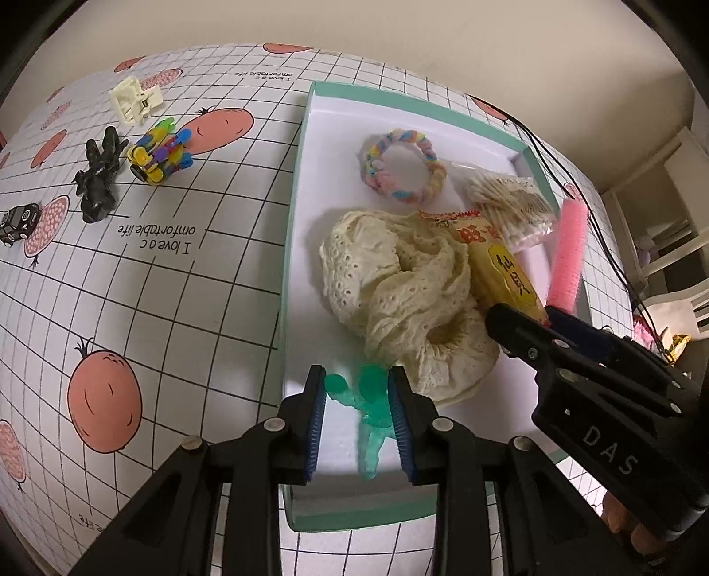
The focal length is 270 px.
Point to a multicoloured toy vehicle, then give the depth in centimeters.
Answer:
[160,153], 12.0 centimeters

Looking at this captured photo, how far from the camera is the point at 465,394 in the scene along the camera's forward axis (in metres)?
0.126

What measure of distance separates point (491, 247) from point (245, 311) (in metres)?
0.139

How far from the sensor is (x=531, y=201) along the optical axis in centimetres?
16.3

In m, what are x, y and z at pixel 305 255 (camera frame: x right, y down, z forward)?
(-0.026, -0.028, 0.150)

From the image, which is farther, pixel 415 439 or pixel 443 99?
pixel 443 99

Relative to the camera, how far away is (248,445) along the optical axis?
66 mm

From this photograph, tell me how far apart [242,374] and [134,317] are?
75mm

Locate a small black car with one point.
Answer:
(18, 221)

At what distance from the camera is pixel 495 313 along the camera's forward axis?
0.120m

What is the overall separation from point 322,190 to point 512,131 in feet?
1.000

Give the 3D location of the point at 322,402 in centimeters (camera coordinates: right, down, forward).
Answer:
(-1.2, 3.9, 10.3)

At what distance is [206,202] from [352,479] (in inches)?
7.32

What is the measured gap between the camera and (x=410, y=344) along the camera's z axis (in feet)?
0.361

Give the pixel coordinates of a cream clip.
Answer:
(133,99)

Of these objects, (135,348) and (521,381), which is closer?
(135,348)

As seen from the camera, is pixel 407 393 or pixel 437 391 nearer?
pixel 407 393

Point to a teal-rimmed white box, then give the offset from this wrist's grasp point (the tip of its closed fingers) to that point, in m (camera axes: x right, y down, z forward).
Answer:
[293,221], offset (-0.029, -0.076, -0.002)

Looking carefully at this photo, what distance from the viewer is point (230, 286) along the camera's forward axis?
5.47 inches

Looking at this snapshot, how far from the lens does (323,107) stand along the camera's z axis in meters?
0.185

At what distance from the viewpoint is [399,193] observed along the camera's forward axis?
16.1cm
